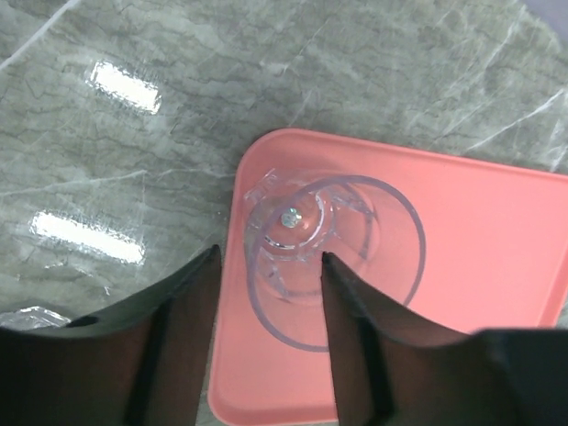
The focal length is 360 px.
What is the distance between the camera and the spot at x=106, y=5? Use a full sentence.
Relative to the camera, the spot at x=106, y=5 sits at a depth of 7.3 in.
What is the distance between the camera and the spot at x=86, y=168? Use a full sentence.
Relative to the camera, the spot at x=86, y=168 sits at a depth of 8.0 in.
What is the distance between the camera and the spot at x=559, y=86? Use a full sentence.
Relative to the camera, the spot at x=559, y=86 sits at a depth of 10.7 in.
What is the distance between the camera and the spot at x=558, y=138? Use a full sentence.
Relative to the camera, the spot at x=558, y=138 sits at a depth of 11.2 in.
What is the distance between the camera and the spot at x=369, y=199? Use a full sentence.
Relative to the camera, the spot at x=369, y=199 sits at a depth of 9.9 in.
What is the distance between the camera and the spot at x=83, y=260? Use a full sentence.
Relative to the camera, the spot at x=83, y=260 sits at a depth of 8.5 in.
